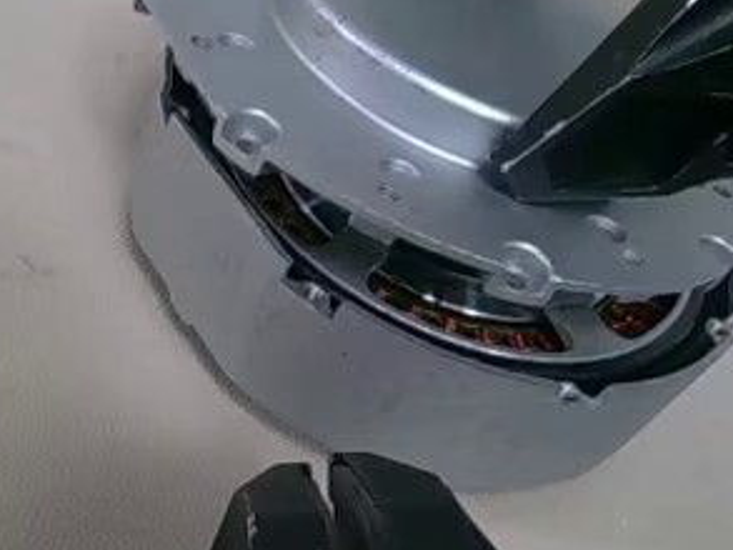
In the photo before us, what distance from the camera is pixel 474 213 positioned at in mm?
127

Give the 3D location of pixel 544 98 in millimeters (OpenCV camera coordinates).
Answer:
(23, -23, 138)

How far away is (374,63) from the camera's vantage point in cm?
13.0

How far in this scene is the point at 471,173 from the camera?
132 mm

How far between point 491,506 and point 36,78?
107 mm

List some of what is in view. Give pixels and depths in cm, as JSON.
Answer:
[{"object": "motor housing", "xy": [411, 398], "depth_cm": 13.4}]

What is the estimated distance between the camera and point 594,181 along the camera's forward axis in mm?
127

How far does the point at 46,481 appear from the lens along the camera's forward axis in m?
0.13

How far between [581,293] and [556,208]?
1.2 centimetres

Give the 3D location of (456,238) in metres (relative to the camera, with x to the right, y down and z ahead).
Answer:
(0.010, -0.004, 0.123)

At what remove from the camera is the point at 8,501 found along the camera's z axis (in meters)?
0.12

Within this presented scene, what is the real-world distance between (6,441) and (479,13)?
0.296ft

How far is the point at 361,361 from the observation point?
131mm

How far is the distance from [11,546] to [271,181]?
0.06 metres

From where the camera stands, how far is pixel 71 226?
155 mm
